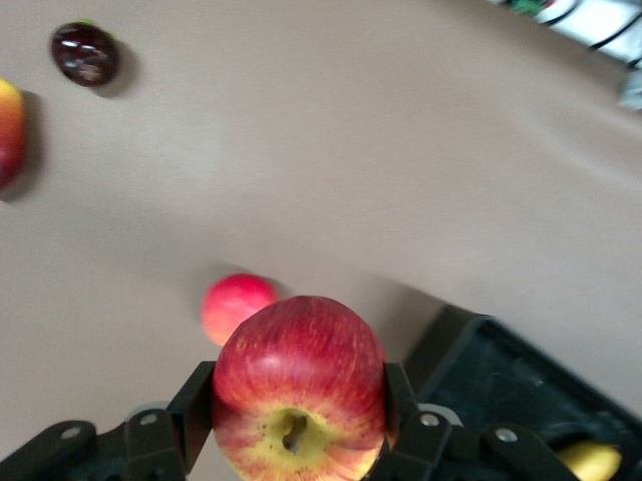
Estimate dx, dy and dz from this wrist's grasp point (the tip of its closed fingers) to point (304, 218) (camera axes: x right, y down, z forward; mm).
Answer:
(-11, -91, 265)

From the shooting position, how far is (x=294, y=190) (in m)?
0.427

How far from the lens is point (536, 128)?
422mm

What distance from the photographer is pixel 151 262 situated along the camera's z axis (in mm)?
433

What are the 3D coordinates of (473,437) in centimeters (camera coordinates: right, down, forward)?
(4.4, 5.6, 11.3)

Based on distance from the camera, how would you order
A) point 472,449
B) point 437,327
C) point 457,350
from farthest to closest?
point 437,327
point 457,350
point 472,449

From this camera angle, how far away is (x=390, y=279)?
0.433 m

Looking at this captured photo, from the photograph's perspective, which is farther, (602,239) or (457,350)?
(602,239)

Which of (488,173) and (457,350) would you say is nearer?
(457,350)

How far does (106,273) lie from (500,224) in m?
0.442

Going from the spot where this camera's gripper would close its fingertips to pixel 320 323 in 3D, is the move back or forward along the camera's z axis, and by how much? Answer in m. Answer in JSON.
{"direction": "back", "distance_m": 0.023}

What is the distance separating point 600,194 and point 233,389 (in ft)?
1.505

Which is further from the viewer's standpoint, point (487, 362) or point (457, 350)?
point (487, 362)

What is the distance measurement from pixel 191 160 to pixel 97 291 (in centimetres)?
18.2

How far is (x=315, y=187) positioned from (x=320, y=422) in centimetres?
31.9

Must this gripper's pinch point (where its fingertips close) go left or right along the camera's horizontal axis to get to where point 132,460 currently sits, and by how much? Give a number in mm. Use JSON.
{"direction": "left", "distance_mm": 34}

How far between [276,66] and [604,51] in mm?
355

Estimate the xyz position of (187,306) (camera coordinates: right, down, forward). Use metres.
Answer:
(-0.154, 0.069, 0.436)

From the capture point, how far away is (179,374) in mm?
441

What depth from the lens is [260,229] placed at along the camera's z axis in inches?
16.94

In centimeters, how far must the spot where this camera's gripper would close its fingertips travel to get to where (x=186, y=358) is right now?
31.9

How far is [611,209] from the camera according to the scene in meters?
0.427

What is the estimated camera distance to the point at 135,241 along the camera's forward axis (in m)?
0.432

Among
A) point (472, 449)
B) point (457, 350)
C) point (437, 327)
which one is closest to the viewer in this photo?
point (472, 449)

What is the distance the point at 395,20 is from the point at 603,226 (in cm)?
32.2

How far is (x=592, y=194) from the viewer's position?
426 millimetres

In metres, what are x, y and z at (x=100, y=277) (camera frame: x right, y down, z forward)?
(-0.251, 0.036, 0.435)
